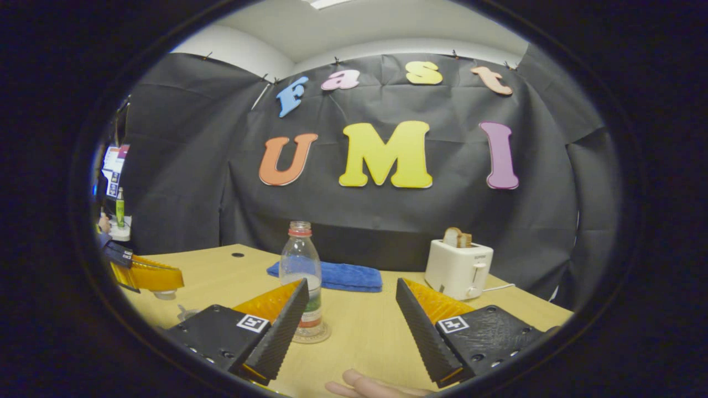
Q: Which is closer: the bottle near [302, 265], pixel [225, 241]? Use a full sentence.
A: Checking the bottle near [302, 265] against pixel [225, 241], the one with less depth is the bottle near [302, 265].
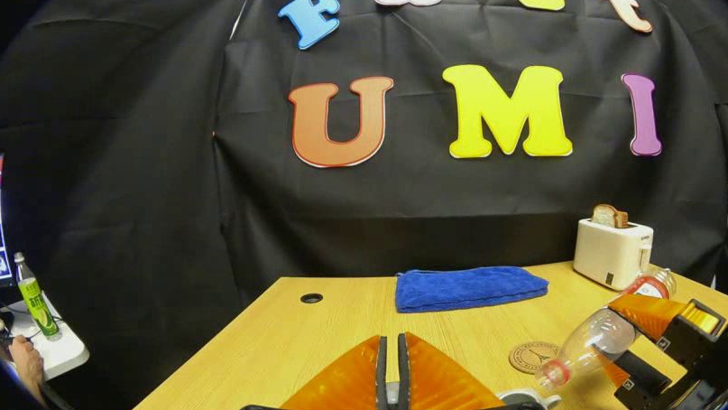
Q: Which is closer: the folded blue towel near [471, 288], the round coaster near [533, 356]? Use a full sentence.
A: Checking the folded blue towel near [471, 288] against the round coaster near [533, 356], the one with less depth is the round coaster.
